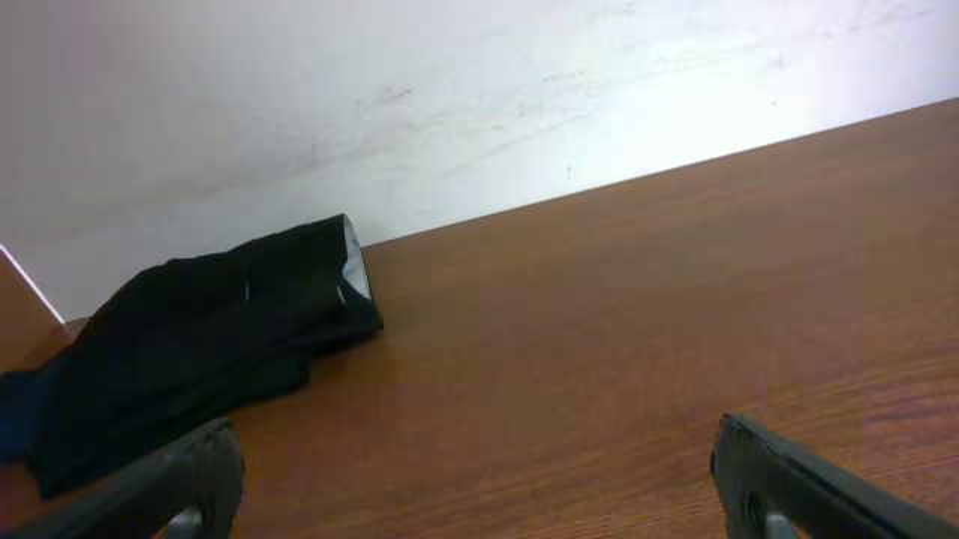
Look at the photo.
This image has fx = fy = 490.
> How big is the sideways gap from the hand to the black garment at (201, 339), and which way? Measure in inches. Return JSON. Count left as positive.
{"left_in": 10.2}
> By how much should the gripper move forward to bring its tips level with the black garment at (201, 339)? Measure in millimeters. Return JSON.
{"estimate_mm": 302}
